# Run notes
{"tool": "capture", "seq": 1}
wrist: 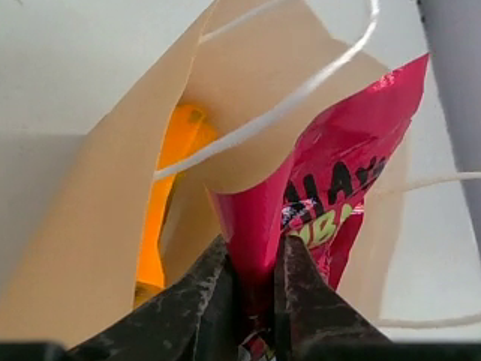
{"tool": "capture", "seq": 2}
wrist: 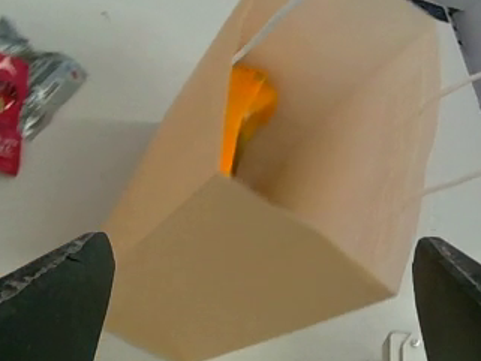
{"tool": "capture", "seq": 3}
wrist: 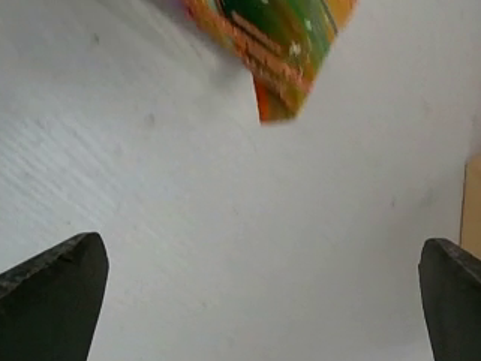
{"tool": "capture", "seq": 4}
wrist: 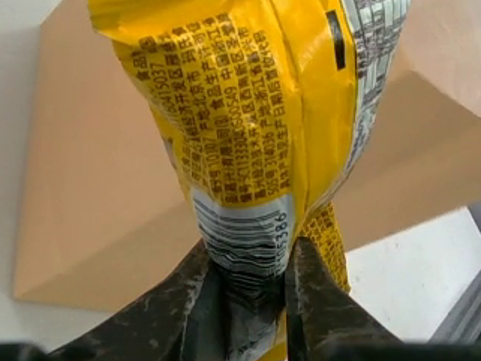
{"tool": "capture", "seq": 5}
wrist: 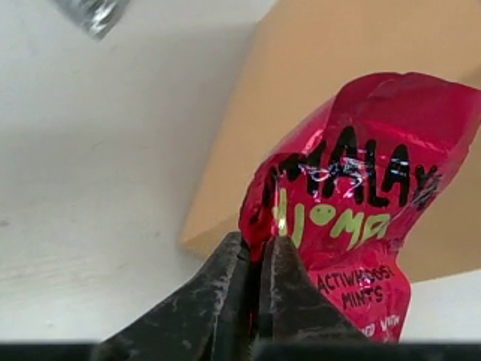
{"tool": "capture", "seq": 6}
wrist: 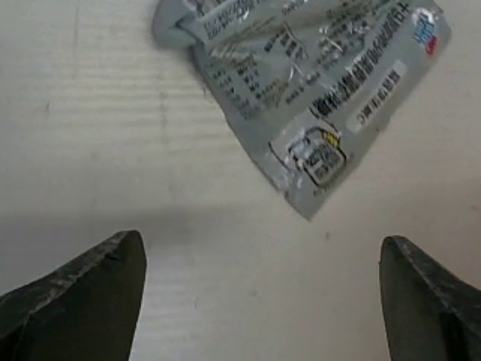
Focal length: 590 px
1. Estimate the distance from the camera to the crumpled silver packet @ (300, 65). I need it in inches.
8 in
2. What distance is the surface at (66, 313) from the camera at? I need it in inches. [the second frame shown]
5 in
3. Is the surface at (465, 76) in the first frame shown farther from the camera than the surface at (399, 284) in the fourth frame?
Yes
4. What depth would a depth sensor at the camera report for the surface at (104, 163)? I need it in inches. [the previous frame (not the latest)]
16 in
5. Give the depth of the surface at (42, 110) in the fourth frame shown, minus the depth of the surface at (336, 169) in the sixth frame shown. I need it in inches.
7 in
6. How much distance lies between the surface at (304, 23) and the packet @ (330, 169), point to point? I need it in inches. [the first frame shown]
8 in
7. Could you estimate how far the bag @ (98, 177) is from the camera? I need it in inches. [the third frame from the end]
12 in
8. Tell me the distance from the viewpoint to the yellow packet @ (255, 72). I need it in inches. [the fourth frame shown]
4 in
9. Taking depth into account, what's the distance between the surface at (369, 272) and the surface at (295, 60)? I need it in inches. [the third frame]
5 in
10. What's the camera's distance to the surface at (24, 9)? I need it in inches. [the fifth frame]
16 in
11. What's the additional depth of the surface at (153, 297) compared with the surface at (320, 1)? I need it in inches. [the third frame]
3 in
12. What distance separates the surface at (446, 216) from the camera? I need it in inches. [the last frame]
9 in
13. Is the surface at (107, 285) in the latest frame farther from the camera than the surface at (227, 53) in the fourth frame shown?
Yes
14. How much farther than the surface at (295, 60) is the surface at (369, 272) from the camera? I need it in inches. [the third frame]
4 in
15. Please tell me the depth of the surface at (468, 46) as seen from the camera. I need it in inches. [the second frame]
39 in
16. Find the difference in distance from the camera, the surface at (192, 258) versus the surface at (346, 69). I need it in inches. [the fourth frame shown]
1 in
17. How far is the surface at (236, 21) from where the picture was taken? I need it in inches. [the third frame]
7 in
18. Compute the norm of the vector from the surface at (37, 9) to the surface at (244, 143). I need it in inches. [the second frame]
10 in
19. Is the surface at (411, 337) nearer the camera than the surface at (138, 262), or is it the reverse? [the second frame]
The surface at (138, 262)
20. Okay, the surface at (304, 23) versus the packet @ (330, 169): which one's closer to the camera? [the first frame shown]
The packet @ (330, 169)
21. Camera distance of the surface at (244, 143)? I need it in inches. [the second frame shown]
19 in
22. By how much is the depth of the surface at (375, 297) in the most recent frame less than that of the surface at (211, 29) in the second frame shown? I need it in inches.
17 in
